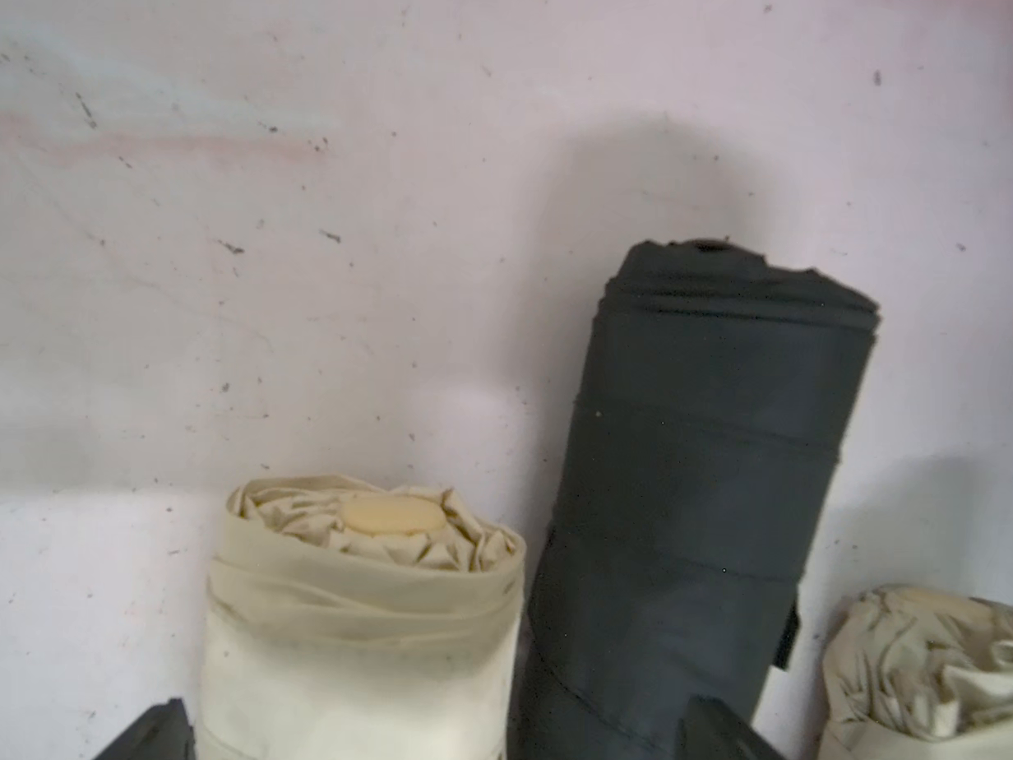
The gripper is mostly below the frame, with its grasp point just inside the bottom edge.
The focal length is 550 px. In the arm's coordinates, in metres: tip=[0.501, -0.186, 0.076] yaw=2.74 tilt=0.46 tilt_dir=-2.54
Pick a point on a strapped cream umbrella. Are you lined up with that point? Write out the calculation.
Strapped cream umbrella: at (358, 712)
Where the gripper would land: (430, 720)
Error right in the image ≈ -0.013 m
Error up in the image ≈ 0.004 m
Image right, in the arm's axes = (cos(yaw), sin(yaw)) = (cos(2.74), sin(2.74)) = (-0.920, 0.391)
Image up, in the arm's axes = (-sin(yaw), cos(yaw)) = (-0.391, -0.920)
Move = error right × image right + error up × image up = -0.013 × (-0.920, 0.391) + 0.004 × (-0.391, -0.920) = (0.010, -0.009) m
Target = tip + move = (0.501, -0.186) + (0.010, -0.009) = (0.511, -0.195) m
Distance to move = √(0.010² + (-0.009)²) = 0.013 m
Lined up (within 0.02 m)? 0.013 < 0.02, so yes
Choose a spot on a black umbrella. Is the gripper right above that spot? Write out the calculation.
Black umbrella: at (698, 498)
Where the gripper would land: (430, 720)
Error right in the image ≈ 0.057 m
Error up in the image ≈ 0.035 m
Image right, in the arm's axes = (cos(yaw), sin(yaw)) = (cos(2.74), sin(2.74)) = (-0.920, 0.391)
Image up, in the arm's axes = (-sin(yaw), cos(yaw)) = (-0.391, -0.920)
Move = error right × image right + error up × image up = 0.057 × (-0.920, 0.391) + 0.035 × (-0.391, -0.920) = (-0.066, -0.010) m
Target = tip + move = (0.501, -0.186) + (-0.066, -0.010) = (0.435, -0.196) m
Distance to move = √((-0.066)² + (-0.010)²) = 0.067 m
Lined up (within 0.02 m)? 0.067 ≥ 0.02, so no
